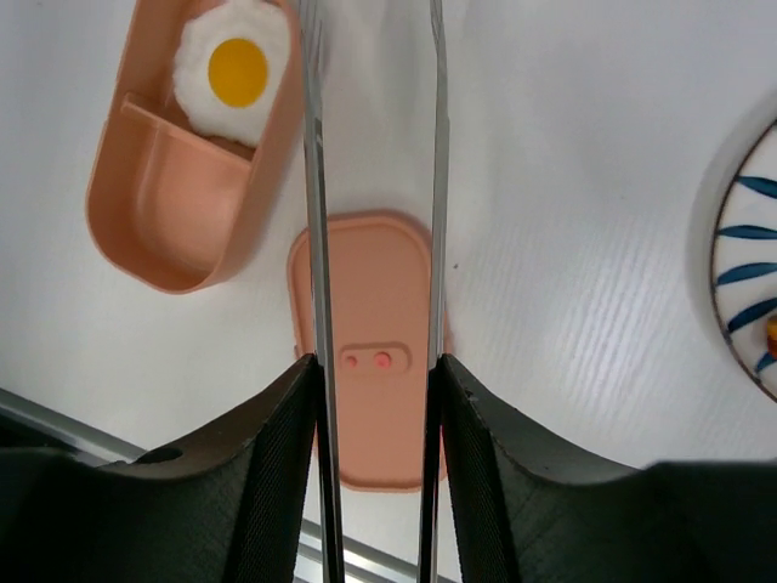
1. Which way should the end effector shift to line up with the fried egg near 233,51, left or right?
left
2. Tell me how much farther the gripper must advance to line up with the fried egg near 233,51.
21.5 cm
